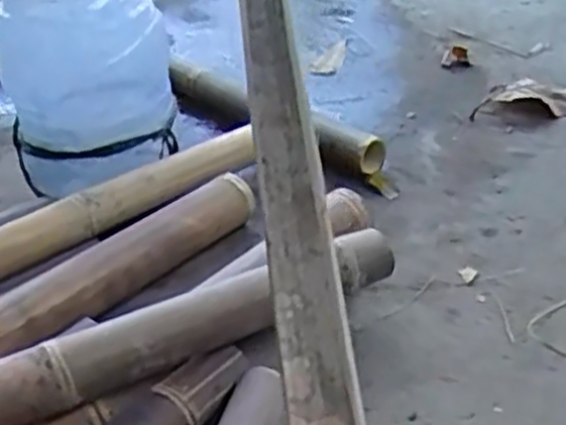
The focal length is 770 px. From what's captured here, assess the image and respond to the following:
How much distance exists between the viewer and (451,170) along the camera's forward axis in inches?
48.05

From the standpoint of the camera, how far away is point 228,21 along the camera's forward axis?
186.9cm

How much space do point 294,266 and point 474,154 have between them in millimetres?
961

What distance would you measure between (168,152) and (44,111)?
0.614 feet

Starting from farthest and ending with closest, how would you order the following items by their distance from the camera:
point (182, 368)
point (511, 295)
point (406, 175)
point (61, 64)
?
point (406, 175)
point (61, 64)
point (511, 295)
point (182, 368)

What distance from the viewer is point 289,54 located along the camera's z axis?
1.399 feet

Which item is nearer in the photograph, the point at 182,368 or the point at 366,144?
the point at 182,368

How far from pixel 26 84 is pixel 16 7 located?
10.6 centimetres

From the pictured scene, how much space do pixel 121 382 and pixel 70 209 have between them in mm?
312

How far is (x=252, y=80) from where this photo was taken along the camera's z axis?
42.0 centimetres

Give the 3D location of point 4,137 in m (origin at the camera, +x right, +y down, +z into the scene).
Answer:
(-0.516, -0.139, 1.444)

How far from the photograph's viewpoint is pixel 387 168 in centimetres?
126.8

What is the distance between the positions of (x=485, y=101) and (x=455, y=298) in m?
0.501

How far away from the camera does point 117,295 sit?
95.6 centimetres

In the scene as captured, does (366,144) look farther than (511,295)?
Yes

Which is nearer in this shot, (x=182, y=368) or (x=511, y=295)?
(x=182, y=368)

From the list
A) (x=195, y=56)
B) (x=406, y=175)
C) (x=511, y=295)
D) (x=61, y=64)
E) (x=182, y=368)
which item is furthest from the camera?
(x=195, y=56)

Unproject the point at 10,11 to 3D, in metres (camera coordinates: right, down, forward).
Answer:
(-0.379, -0.279, 1.073)

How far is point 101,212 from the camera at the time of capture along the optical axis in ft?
3.400

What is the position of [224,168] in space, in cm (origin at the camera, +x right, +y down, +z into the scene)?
(-8.6, -6.6, 113.8)

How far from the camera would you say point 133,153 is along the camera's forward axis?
1204 mm

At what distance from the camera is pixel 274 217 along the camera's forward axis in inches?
14.15

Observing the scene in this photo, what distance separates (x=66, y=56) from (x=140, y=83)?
0.557ft
